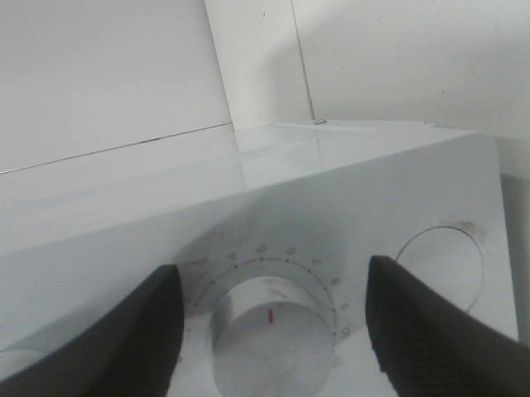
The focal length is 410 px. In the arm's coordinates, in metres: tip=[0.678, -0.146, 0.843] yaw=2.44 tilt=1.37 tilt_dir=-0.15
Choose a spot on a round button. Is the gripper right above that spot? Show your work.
Round button: pixel (439, 265)
Where the gripper would land: (265, 290)
Gap right in the image ≈ 0.000 m
Gap up in the image ≈ -0.013 m, ignoring height (the point only appears above the landing spot because of the viewpoint)
Image right, in the arm's axes = (cos(yaw), sin(yaw)) = (cos(2.44), sin(2.44)) = (-0.764, 0.645)
Image up, in the arm's axes = (-sin(yaw), cos(yaw)) = (-0.645, -0.764)
Move = gap right × image right + gap up × image up = 0.000 × (-0.764, 0.645) + (-0.013) × (-0.645, -0.764) = (0.008, 0.010) m
New position = tip + move = (0.678, -0.146) + (0.008, 0.010) = (0.686, -0.136) m
Length of the move = √(0.008² + 0.010²) = 0.013 m
Lined up (within 0.02 m)? 0.013 < 0.02, so yes
